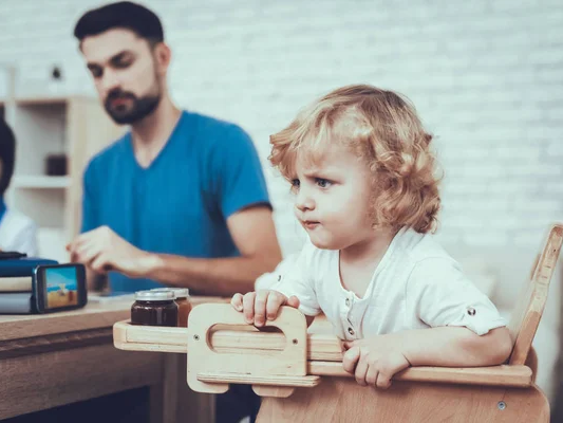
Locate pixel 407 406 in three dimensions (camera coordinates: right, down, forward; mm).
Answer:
(181, 281, 1020)

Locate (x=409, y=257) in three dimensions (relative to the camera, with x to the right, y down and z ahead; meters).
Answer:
(0.21, 0.07, 1.15)

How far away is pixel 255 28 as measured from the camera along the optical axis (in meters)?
4.21

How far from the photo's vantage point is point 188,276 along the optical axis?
1.78 m

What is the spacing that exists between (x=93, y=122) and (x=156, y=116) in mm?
2189

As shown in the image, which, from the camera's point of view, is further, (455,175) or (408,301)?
(455,175)

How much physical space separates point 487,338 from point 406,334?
0.38 ft

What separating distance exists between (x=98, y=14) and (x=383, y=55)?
2.09 meters

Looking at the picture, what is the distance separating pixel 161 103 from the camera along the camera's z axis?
213 cm

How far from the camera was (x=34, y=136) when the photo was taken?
438 cm

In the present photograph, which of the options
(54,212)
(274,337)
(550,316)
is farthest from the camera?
(54,212)

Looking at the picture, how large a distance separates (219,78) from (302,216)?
3.27 m

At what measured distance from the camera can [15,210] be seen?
4296 millimetres

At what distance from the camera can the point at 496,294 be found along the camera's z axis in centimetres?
339

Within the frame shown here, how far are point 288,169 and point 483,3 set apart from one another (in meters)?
2.80

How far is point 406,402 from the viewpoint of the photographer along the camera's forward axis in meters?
1.02

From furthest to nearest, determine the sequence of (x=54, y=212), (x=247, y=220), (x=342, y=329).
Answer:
(x=54, y=212)
(x=247, y=220)
(x=342, y=329)

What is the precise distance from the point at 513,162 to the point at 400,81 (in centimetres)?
73

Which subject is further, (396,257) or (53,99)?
(53,99)

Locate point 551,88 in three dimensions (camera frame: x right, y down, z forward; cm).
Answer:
(134, -61, 350)

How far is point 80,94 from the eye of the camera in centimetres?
408

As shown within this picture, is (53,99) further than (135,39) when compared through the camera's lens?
Yes

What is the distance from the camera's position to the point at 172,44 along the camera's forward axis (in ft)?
14.5
